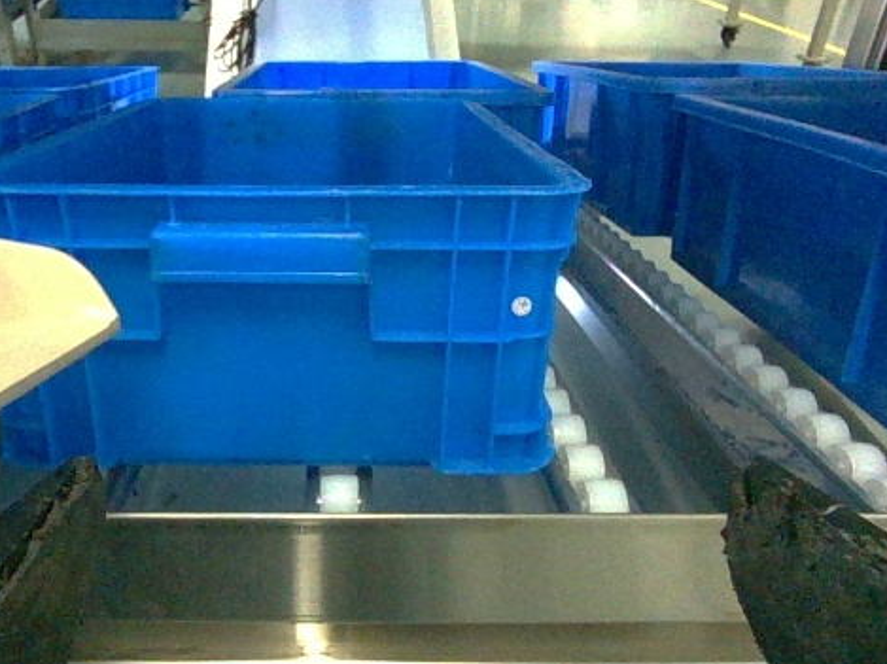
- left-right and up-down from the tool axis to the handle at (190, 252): left 8.4 cm, down 8.6 cm
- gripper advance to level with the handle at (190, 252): 24.9 cm
